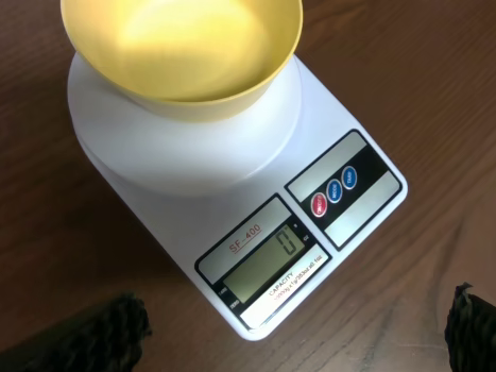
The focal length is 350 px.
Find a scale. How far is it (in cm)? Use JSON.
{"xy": [260, 190], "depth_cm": 21.8}
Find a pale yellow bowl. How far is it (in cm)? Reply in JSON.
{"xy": [192, 54], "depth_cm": 21.3}
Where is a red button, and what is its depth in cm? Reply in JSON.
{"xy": [320, 202], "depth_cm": 22.6}
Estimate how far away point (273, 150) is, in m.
0.215
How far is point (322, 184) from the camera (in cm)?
22.8
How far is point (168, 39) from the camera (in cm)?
21.1
